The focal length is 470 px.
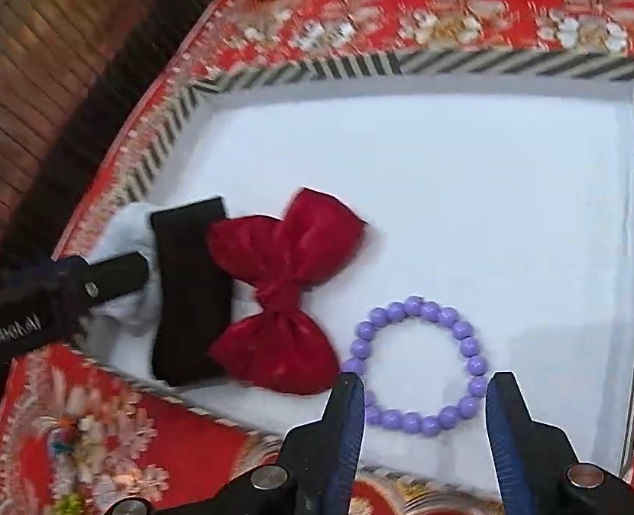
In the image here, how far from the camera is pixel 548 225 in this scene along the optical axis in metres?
0.214

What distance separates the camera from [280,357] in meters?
0.233

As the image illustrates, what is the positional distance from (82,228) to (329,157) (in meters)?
0.267

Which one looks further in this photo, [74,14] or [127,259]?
[74,14]

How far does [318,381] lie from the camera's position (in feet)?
0.736

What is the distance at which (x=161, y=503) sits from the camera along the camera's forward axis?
9.76 inches

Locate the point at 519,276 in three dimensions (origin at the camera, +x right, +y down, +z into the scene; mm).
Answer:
(96, 9, 209)

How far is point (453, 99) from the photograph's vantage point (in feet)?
0.910

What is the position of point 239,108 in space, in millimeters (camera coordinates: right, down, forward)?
(-67, -121, 372)

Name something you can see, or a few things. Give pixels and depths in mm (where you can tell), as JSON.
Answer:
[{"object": "red velvet bow", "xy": [279, 298], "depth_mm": 244}, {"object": "purple bead bracelet", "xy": [419, 363]}, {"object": "slatted wooden panel", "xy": [53, 46], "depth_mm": 474}, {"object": "black cushion", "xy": [191, 290], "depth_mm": 259}]

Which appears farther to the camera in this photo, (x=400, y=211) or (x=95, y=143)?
(x=95, y=143)

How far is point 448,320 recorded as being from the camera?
210 millimetres

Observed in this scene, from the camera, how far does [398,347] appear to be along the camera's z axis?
0.222 metres

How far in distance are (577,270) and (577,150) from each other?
0.074 metres

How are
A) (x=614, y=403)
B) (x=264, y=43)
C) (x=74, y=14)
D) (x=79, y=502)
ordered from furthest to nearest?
1. (x=74, y=14)
2. (x=264, y=43)
3. (x=79, y=502)
4. (x=614, y=403)

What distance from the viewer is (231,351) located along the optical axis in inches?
9.36

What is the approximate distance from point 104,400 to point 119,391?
1.8 cm

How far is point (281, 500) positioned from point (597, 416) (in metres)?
0.155
